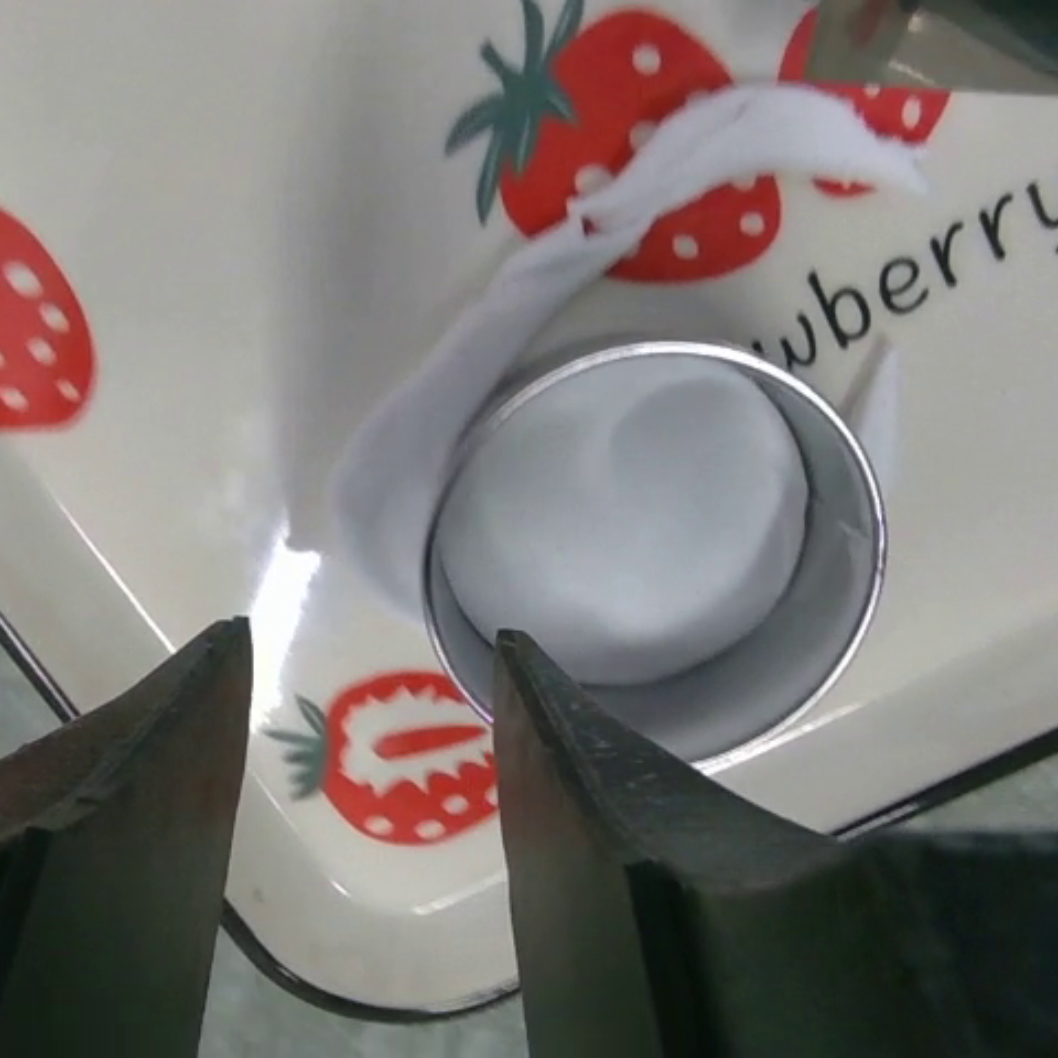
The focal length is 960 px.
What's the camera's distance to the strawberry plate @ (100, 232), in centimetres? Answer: The camera is 18.7 cm from the strawberry plate @ (100, 232).
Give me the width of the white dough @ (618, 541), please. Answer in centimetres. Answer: Roughly 7.6 cm.
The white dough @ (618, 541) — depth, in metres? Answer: About 0.197 m from the camera.
